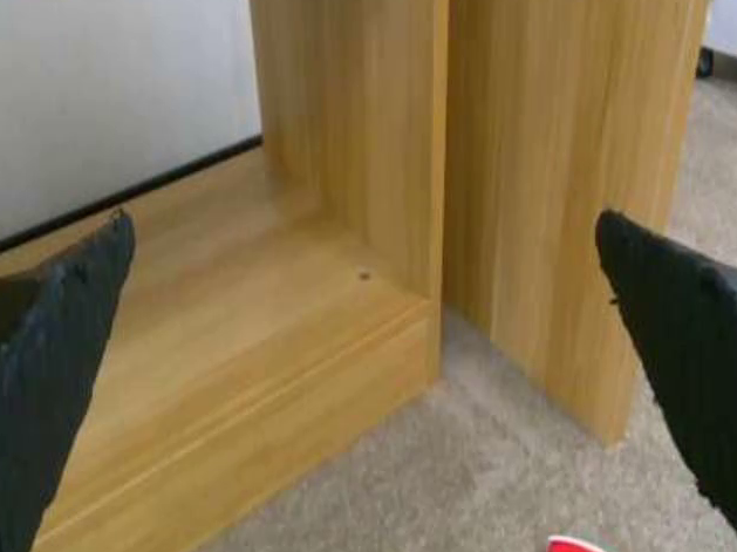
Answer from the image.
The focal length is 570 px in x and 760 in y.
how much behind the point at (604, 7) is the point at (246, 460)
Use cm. 7.7 centimeters.
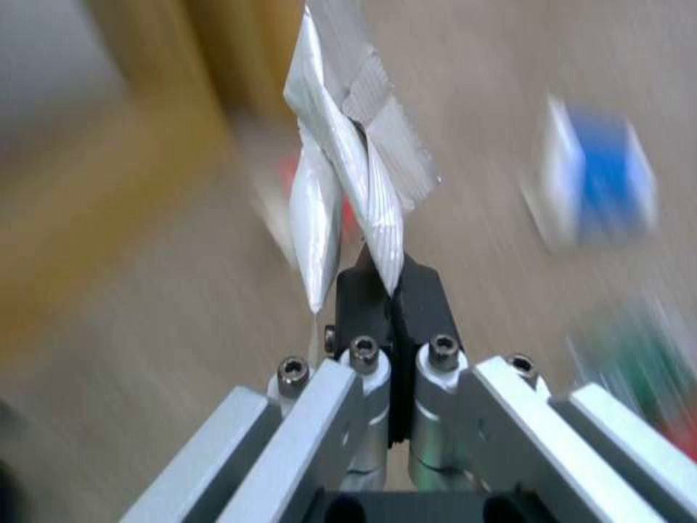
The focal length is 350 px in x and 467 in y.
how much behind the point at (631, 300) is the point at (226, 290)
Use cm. 15.2 centimeters.
